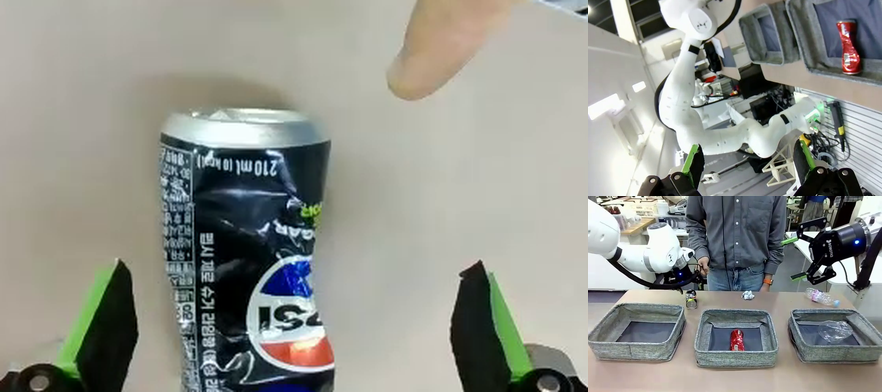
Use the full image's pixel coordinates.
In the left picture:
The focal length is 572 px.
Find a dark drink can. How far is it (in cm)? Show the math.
Location: (251, 229)
Edges: (171, 285), (312, 282)
Span in pixels = sqrt((312 - 171)**2 + (285 - 282)**2) = 141 px
True span ~ 4.2 cm
Distance from the camera = focal length * true span / span in pixels = 572 * 4.2 / 141 = 17.0 cm
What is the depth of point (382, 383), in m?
0.229
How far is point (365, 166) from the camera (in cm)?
21.0
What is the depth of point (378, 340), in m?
0.224
